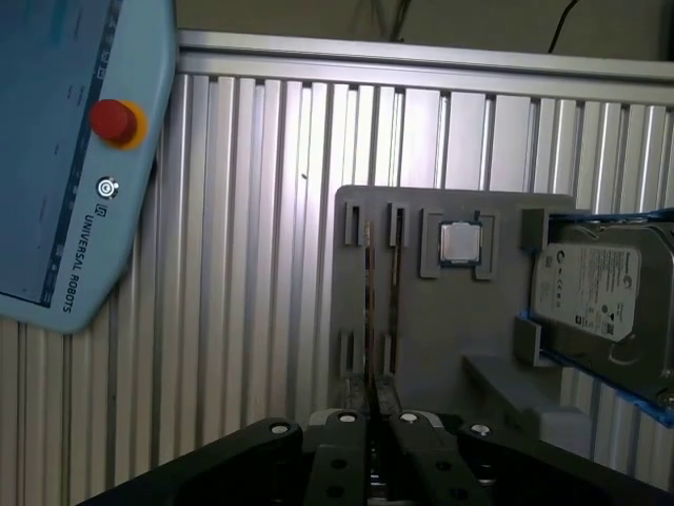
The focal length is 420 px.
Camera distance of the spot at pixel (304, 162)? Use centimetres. About 35.6 centimetres.
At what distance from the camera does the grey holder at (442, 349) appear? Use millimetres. Around 360 millimetres.
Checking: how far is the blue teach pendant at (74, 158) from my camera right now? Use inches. 12.5 inches from the camera.
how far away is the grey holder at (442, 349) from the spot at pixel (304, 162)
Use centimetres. Around 19.9 centimetres.
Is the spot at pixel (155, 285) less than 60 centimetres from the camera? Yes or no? Yes.
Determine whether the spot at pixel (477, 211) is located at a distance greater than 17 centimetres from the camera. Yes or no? Yes.
